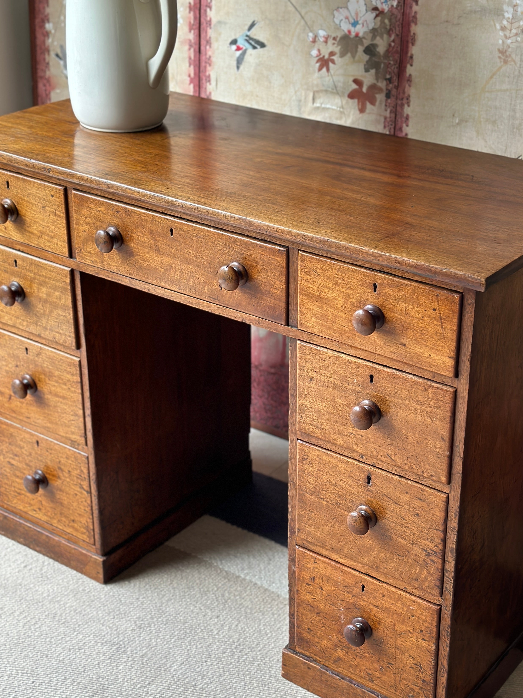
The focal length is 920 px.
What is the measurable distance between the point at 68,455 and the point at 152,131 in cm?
66

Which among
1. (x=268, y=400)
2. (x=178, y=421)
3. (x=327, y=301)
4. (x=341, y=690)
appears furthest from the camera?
(x=268, y=400)

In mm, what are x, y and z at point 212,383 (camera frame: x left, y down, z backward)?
(112, 78, -2083)

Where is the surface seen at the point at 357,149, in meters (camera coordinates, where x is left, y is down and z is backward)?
(-0.18, -0.37, -1.71)

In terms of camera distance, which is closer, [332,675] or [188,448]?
[332,675]

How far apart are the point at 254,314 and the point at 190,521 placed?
2.70 ft

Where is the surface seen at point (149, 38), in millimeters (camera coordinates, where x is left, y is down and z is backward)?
(209, -578, -1716)

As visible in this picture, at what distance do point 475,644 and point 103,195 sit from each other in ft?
3.18

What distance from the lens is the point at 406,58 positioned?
1846 millimetres

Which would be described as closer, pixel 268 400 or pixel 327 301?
pixel 327 301

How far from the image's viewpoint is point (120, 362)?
1.82 meters

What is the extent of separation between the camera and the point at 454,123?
1829 mm

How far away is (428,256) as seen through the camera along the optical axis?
1.22m

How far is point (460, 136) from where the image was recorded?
6.00 feet

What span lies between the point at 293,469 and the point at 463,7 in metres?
0.94

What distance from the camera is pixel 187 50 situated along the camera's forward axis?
7.13 ft

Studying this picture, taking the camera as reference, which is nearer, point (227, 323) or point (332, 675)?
point (332, 675)

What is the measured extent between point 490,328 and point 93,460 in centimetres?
89

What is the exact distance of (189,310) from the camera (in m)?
1.95

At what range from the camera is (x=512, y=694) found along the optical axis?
1629 mm

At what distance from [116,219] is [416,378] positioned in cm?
59

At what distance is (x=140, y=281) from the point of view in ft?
5.12

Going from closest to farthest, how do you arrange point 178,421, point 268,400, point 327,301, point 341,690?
1. point 327,301
2. point 341,690
3. point 178,421
4. point 268,400
